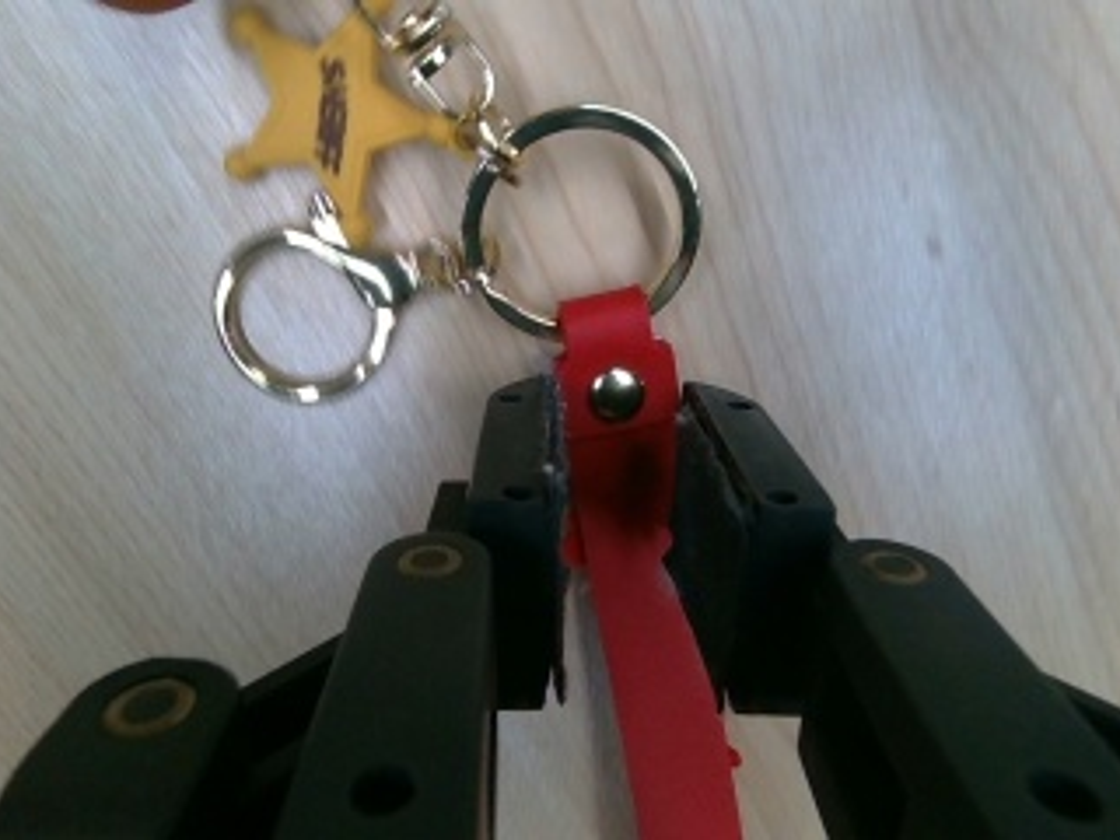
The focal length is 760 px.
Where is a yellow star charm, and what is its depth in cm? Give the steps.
Pixel: (337, 117)
Opposite edges: (253, 177), (377, 48)
Apparent size = sqrt((377 - 253)^2 + (177 - 48)^2) = 179 px
Real size ≈ 2.3 cm
Distance = focal length * real size / apparent size = 760 * 2.3 / 179 = 9.8 cm
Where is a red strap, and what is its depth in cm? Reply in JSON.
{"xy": [621, 449], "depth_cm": 9.3}
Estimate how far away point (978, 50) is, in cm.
10.0
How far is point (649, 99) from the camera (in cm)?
10.0
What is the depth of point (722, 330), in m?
0.11
